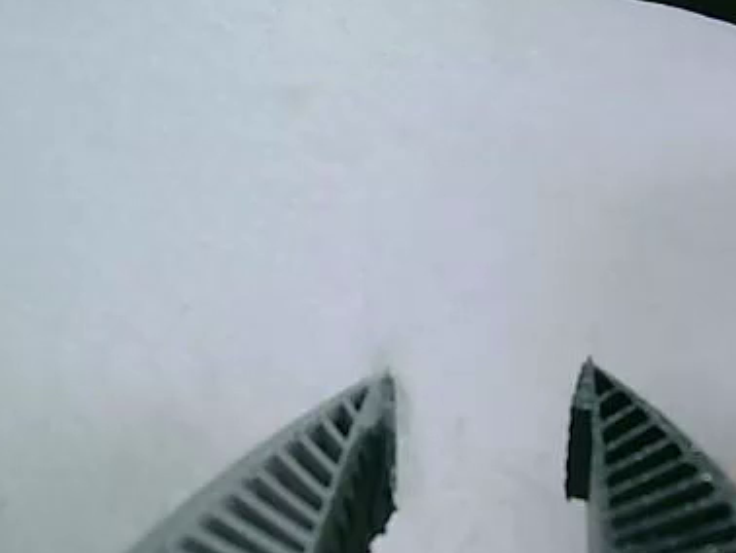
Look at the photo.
Can you see whether the surface at (x=287, y=487) or the surface at (x=71, y=145) is farther from the camera? Reply in plain English.
=> The surface at (x=71, y=145), I'd say.
Which is farther from the spot the photo was taken from, the surface at (x=548, y=505) or the surface at (x=725, y=34)? Reply in plain English.
=> the surface at (x=725, y=34)
Along the viewing direction, how far away is the surface at (x=606, y=296)? Measure in cm. Reply in plain English.
=> The surface at (x=606, y=296) sits about 30cm away.
Estimate how far from the lens the surface at (x=8, y=211) is. Measure in cm. Reply in plain English.
=> 35cm or so.
depth from camera for the surface at (x=57, y=300)
Measure in cm. Reply in plain English.
=> I'd say 32cm.
Now find how far the surface at (x=606, y=296) is from the surface at (x=548, y=505). Measure in cm. Reply in plain English.
=> Roughly 8cm in a straight line.
